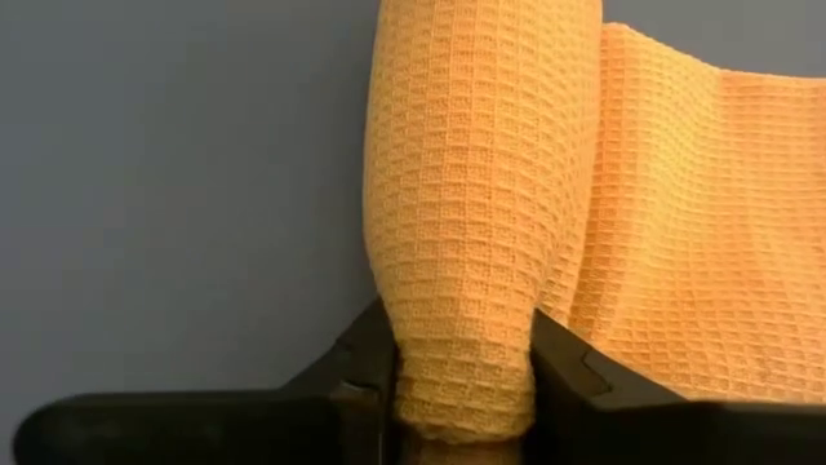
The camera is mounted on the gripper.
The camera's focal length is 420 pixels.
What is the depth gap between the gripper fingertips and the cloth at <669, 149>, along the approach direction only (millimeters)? 29 mm or so.
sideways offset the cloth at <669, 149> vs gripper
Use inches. Estimate: 2.6 in to the right.
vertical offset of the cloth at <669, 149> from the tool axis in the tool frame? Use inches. Move the gripper 1.4 in up.
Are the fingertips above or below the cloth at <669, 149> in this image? The fingertips appear below the cloth at <669, 149> in the image.
